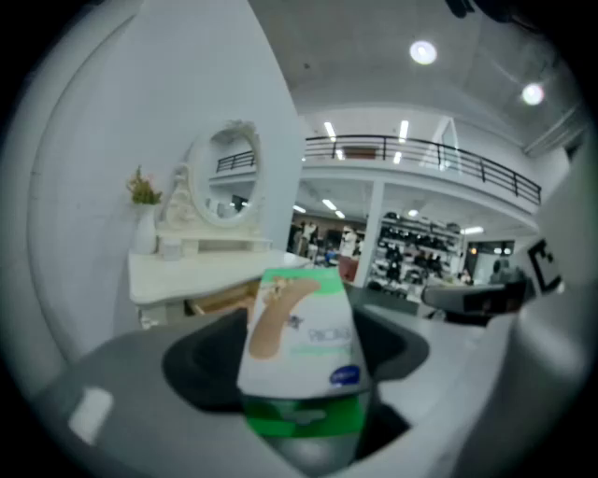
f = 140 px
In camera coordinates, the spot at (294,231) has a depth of 5.378 m.
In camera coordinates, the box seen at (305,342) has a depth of 0.072 m.
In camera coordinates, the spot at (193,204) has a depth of 0.611 m.
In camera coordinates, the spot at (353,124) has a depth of 3.818 m.
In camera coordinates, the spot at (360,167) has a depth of 2.812 m.
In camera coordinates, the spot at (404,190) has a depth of 2.696 m.
